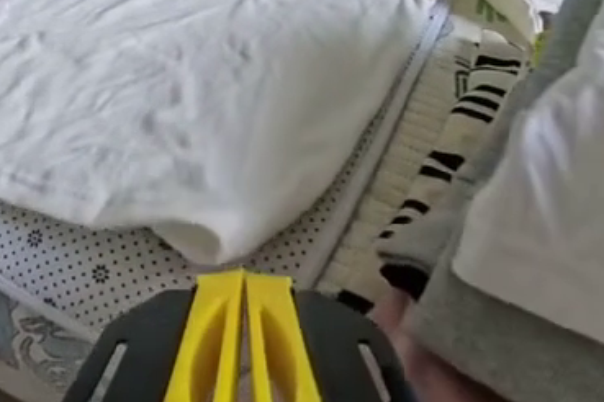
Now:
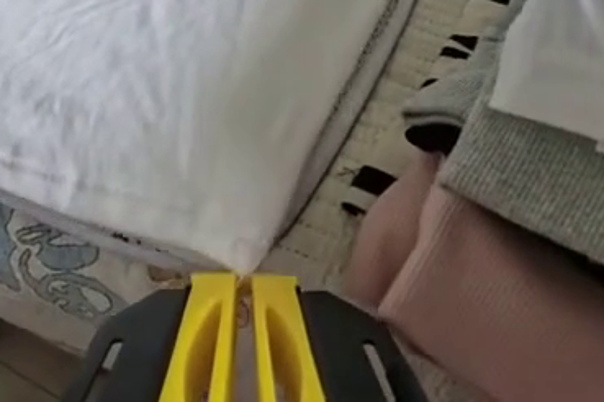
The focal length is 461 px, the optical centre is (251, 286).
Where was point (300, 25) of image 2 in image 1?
[305, 135]
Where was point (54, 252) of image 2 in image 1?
[56, 342]
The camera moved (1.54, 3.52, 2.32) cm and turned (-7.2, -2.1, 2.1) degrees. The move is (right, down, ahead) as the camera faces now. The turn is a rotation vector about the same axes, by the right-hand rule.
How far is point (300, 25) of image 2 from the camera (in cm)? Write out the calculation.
Same point in image 1: (305, 135)
Lens distortion: too large to triangulate
Depth by eye: about 35.6 cm
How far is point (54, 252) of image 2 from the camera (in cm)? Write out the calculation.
Same point in image 1: (56, 342)
Lens distortion: too large to triangulate
Depth by eye: about 37.2 cm
